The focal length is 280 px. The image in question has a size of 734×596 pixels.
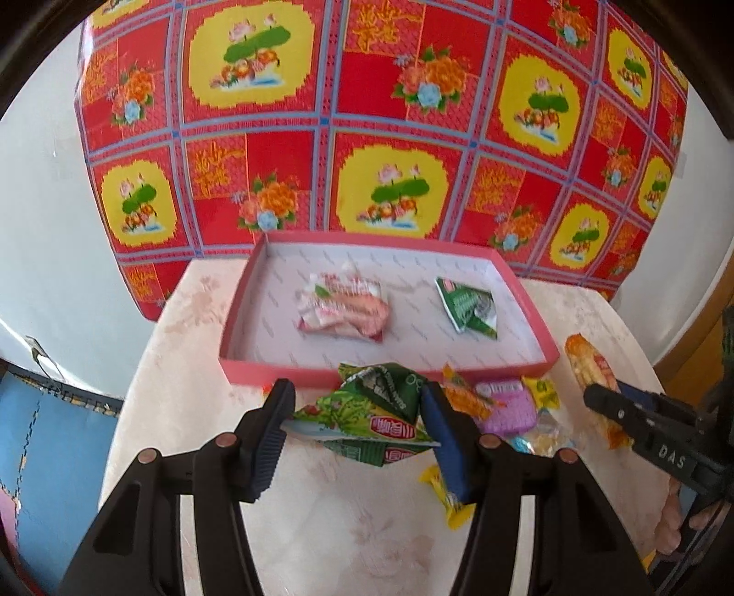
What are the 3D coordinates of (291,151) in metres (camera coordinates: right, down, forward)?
(-0.059, -0.150, 0.226)

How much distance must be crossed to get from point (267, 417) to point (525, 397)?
19.4 cm

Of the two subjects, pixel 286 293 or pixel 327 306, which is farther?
pixel 286 293

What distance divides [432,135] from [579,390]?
293mm

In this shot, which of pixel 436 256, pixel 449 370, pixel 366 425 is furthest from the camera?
pixel 436 256

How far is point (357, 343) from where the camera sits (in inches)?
9.06

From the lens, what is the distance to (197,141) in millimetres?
200

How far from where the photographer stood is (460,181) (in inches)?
10.10

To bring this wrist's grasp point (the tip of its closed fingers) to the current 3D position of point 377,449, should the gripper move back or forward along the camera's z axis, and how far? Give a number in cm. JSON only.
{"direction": "back", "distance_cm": 3.7}

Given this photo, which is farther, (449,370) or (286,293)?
(286,293)

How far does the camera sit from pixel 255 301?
249 millimetres

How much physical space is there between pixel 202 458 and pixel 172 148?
0.917 ft

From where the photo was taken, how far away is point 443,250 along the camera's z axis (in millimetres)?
314

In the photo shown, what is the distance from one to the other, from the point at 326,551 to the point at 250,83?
34.9cm

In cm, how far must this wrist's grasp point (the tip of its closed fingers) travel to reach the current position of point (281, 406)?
4.3

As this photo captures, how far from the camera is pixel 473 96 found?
0.620 feet

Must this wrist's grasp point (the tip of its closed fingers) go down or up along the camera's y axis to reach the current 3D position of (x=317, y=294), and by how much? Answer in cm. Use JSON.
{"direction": "up", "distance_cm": 4.9}

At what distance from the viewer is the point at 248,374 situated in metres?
0.178

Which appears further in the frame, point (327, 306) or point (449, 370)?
point (327, 306)

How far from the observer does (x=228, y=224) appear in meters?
0.272

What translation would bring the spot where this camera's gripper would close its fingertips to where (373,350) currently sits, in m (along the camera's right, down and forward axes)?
(0.015, -0.004, 0.097)

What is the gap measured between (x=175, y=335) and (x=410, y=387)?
8.15 inches

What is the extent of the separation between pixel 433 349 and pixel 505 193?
0.652 ft

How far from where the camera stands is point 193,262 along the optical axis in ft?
0.948

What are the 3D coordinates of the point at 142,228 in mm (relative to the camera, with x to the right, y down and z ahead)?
(-254, -100, 252)

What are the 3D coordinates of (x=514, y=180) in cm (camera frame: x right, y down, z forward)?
(17.7, -14.7, 25.2)

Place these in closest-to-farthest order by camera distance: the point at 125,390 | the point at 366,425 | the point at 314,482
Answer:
the point at 366,425 < the point at 314,482 < the point at 125,390
